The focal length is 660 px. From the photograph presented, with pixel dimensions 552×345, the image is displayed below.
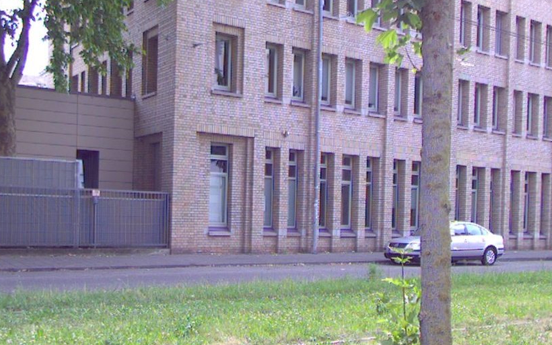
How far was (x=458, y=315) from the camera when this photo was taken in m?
9.31

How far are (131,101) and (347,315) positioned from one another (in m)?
16.6

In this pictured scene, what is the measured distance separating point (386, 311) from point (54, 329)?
14.6 feet

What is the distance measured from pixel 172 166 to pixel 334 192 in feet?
22.7

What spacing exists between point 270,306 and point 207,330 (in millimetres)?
2046

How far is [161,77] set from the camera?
2183 cm

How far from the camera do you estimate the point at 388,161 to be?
27046 millimetres

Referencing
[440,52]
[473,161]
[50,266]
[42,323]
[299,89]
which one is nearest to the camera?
[440,52]

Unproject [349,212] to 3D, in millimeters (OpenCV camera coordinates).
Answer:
(2803, 1495, 26086)

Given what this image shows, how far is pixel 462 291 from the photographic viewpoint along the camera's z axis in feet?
38.8

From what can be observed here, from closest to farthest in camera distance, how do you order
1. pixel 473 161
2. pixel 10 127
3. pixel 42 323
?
pixel 42 323 < pixel 10 127 < pixel 473 161

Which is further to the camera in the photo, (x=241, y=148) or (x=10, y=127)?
(x=241, y=148)

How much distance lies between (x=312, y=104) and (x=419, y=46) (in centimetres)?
2121

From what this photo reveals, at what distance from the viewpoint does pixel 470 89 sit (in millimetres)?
31004

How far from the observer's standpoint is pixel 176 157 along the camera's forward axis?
21183mm

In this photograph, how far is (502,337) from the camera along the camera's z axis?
7.87m

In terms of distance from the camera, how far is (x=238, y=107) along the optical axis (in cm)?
2261

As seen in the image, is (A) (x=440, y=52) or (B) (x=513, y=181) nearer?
(A) (x=440, y=52)

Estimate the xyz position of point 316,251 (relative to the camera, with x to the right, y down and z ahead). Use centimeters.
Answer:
(132, 260, 2250)

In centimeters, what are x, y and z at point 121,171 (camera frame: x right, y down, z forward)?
(-555, -5, 2339)

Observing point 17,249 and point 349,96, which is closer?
point 17,249

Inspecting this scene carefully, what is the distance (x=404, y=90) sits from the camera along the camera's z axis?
27643mm

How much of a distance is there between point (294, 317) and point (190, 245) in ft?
44.1
